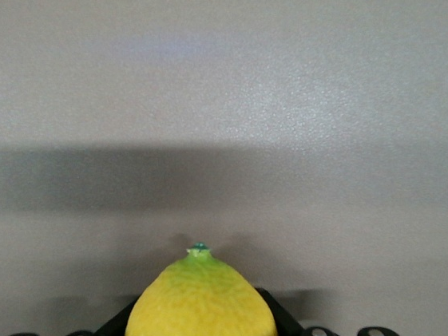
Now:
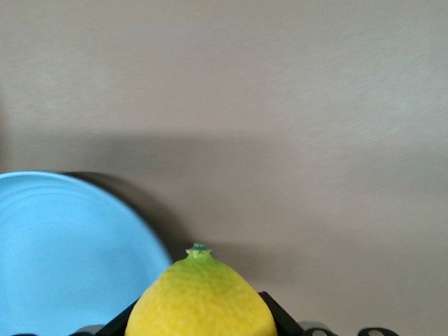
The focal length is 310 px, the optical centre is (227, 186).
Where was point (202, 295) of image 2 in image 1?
moved
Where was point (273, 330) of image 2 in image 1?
on the gripper
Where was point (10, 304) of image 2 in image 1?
out of view
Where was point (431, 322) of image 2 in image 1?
out of view
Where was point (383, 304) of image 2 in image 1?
out of view
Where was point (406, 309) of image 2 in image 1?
out of view
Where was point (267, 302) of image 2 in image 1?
on the gripper
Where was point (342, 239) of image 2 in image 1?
out of view
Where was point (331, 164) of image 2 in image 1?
out of view
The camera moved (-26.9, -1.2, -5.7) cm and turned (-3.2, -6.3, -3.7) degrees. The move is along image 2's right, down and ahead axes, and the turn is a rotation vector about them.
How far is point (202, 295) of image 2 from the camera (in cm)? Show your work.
Same point in image 1: it moved, so can't triangulate
Depth ~ 10.3 cm
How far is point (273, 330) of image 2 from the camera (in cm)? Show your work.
Same point in image 1: it moves with the camera, so can't triangulate
Depth ~ 11.1 cm
